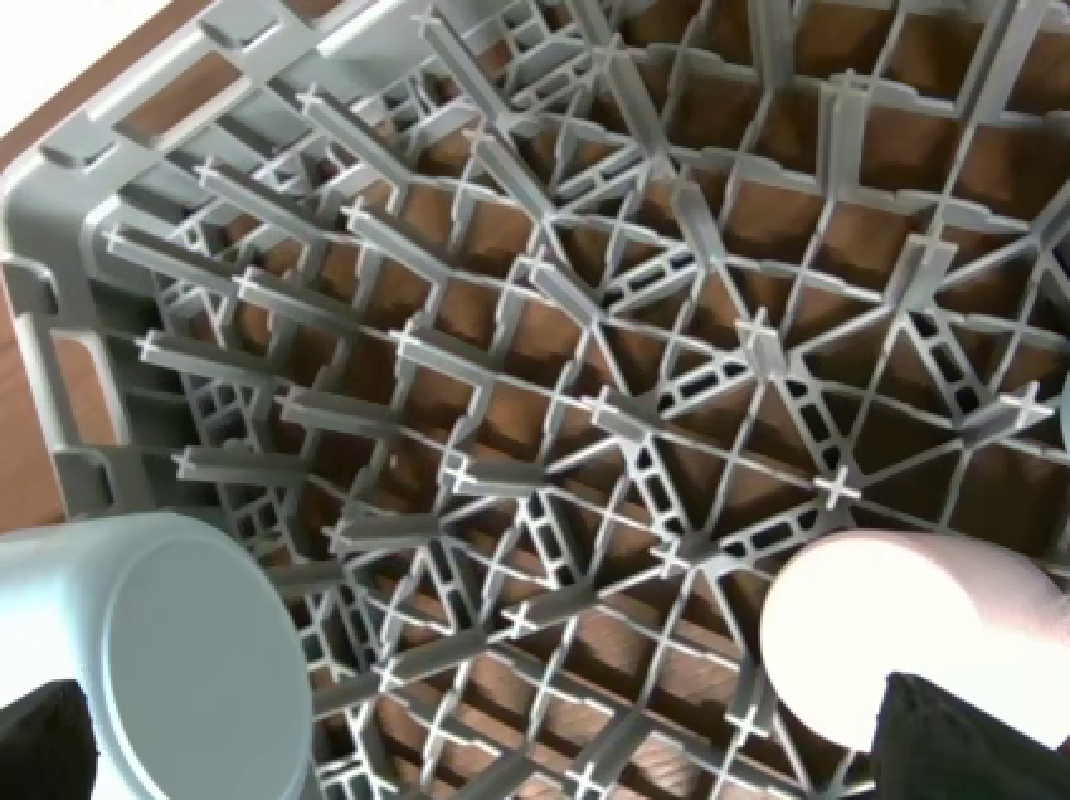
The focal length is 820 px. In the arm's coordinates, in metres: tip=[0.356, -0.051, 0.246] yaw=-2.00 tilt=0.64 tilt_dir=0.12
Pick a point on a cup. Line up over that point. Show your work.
Cup: at (892, 602)
Where the gripper would land: (720, 603)
Error right in the picture ≈ 0.054 m
Error up in the picture ≈ 0.008 m
Picture right, in the arm's axes = (cos(yaw), sin(yaw)) = (cos(-2.00), sin(-2.00)) = (-0.416, -0.909)
Picture up, in the arm's axes = (-sin(yaw), cos(yaw)) = (0.909, -0.416)
Move = error right * picture right + error up * picture up = 0.054 * (-0.416, -0.909) + 0.008 * (0.909, -0.416) = (-0.015, -0.052) m
Goal = tip + move = (0.356, -0.051) + (-0.015, -0.052) = (0.341, -0.103) m
Length of the move = sqrt((-0.015)^2 + (-0.052)^2) = 0.054 m
Already lined up (within 0.02 m)? 0.054 >= 0.02, so no
